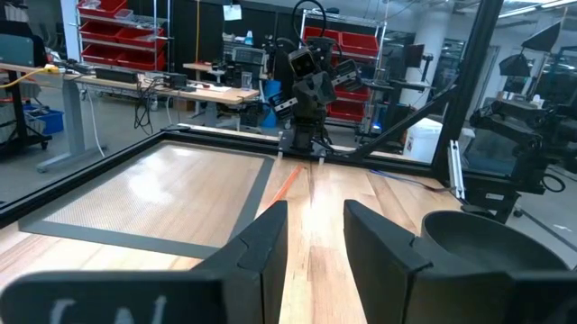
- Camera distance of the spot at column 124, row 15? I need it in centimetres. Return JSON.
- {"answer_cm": 410.6}
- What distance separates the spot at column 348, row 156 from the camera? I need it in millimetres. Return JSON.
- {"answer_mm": 801}
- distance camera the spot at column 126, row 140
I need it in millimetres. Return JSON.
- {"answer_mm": 3147}
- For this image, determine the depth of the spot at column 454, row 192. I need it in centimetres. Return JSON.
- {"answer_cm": 70.1}
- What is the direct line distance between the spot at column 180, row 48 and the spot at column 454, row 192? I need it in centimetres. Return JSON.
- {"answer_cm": 434.9}
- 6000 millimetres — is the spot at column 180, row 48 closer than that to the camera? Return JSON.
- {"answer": true}
